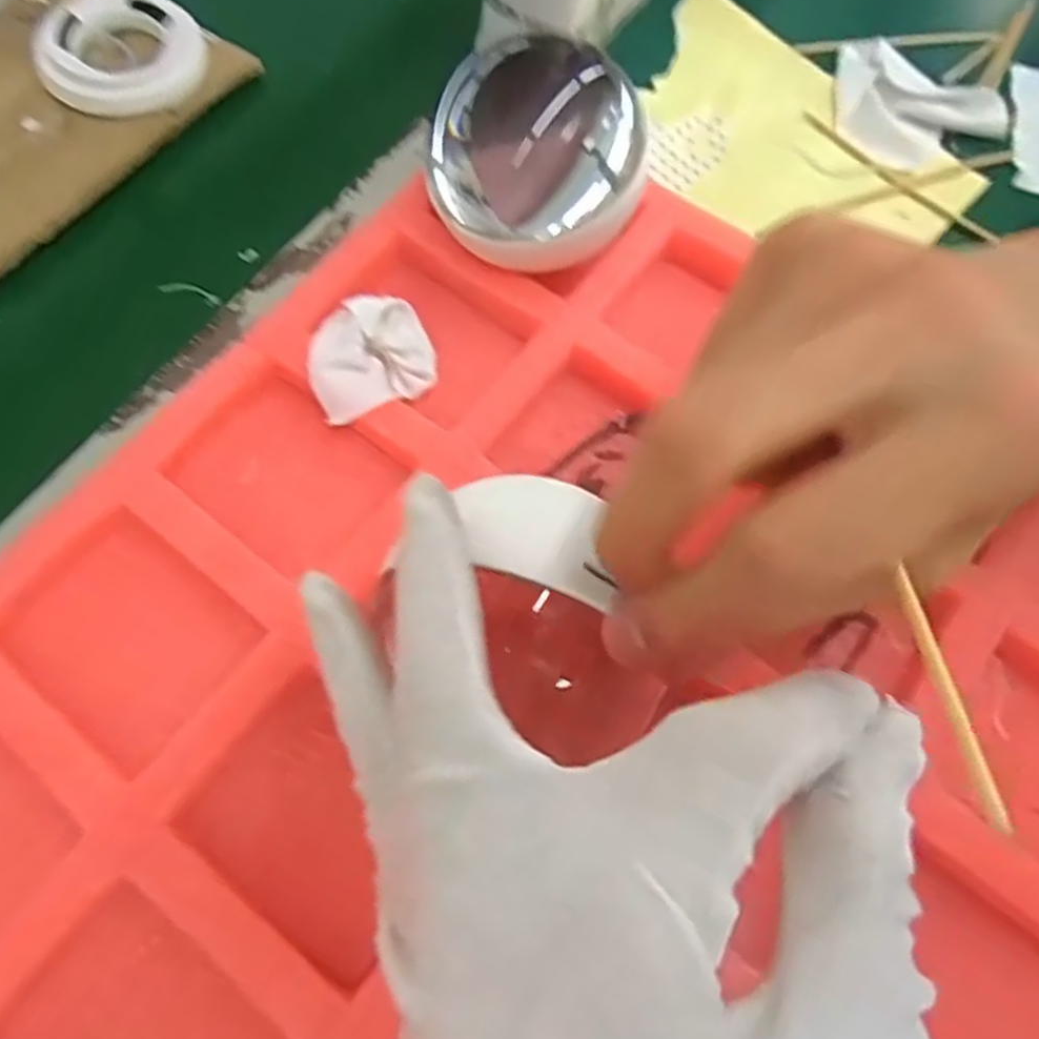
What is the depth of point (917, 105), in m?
0.368
